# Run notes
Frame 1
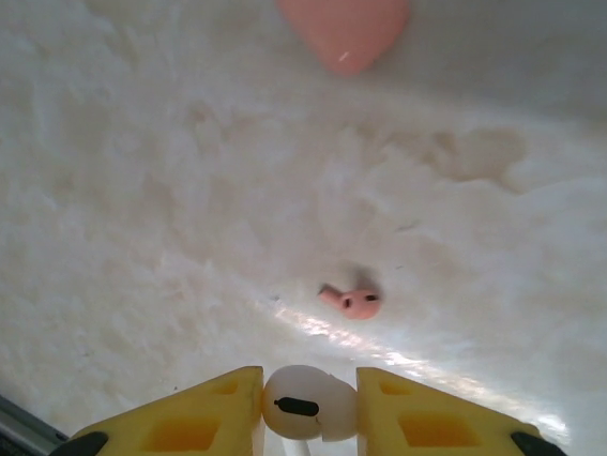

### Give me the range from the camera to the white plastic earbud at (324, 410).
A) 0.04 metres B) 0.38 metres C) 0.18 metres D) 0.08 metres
D

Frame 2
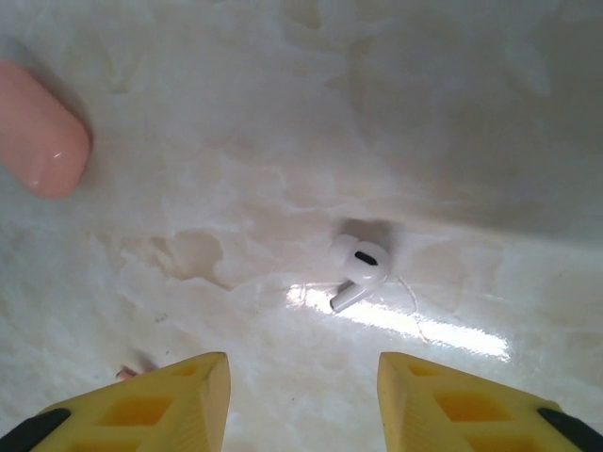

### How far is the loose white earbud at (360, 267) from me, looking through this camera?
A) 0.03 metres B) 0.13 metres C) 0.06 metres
B

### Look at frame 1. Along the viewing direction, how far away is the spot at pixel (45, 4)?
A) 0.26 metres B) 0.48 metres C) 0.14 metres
A

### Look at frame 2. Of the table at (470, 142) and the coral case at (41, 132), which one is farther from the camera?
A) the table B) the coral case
B

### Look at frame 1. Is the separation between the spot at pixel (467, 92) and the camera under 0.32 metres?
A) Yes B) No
A

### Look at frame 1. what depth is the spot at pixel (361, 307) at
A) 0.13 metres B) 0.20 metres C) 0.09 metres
B

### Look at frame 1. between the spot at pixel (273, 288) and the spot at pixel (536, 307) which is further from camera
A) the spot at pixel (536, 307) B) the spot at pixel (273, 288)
B

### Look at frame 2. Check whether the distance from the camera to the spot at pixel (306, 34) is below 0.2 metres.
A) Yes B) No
A

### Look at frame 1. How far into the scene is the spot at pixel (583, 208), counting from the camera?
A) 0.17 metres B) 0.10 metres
A

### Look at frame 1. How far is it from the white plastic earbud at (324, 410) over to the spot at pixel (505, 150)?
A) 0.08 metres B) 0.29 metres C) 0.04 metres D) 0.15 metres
D

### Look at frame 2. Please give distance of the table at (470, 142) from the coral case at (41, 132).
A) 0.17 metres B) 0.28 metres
A

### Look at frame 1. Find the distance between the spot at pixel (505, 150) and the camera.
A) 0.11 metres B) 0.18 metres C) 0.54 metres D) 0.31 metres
B

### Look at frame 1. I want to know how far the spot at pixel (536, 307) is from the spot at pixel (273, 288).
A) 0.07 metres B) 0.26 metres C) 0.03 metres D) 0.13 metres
D

